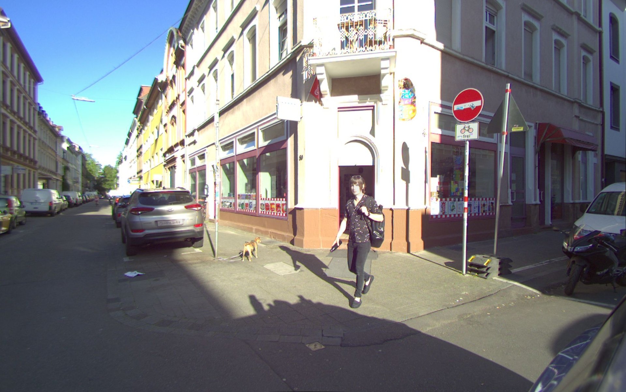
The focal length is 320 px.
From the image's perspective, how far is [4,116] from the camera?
91.5 ft

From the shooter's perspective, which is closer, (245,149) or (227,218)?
(245,149)

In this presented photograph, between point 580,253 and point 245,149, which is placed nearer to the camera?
point 580,253

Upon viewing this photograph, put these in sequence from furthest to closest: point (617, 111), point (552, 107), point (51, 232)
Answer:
point (617, 111) > point (51, 232) > point (552, 107)

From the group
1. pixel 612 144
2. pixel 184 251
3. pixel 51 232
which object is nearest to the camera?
pixel 184 251

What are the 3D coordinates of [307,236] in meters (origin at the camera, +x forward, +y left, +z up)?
(8.37, 0.02, -1.11)

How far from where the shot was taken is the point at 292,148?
912 cm

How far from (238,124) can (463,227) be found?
8806 millimetres

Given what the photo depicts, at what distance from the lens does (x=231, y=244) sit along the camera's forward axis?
9.26 meters

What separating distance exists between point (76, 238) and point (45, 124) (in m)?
45.9

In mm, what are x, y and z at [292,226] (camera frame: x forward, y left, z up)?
(9088, 461, -913)

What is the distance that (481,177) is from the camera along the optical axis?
34.5 ft

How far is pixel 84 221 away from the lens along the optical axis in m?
19.4

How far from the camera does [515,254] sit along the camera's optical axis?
25.0ft

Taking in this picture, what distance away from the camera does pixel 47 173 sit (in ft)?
157

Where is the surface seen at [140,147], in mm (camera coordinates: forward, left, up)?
(49733, 25929, 6602)

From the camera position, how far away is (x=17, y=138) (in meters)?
32.2

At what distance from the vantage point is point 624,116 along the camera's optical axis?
53.6ft

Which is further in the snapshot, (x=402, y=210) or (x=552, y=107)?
(x=552, y=107)

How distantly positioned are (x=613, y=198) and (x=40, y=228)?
71.4 feet

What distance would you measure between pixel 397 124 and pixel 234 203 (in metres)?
7.78

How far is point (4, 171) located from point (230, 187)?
979 inches

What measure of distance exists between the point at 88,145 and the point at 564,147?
5575 cm
